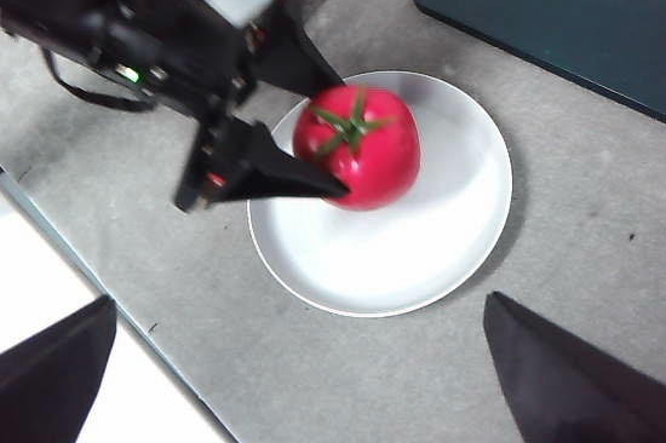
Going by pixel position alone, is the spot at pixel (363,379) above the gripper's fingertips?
No
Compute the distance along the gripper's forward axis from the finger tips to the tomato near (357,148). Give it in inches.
Approximately 7.3in
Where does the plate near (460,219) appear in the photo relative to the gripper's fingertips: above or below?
Above
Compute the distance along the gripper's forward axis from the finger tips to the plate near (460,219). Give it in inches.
Approximately 8.9in
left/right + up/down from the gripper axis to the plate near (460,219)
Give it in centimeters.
Right by 10.6cm; down by 8.4cm
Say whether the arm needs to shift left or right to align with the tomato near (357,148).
Right
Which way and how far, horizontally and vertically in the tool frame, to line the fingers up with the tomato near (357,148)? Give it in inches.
Right by 1.2in; down by 0.8in
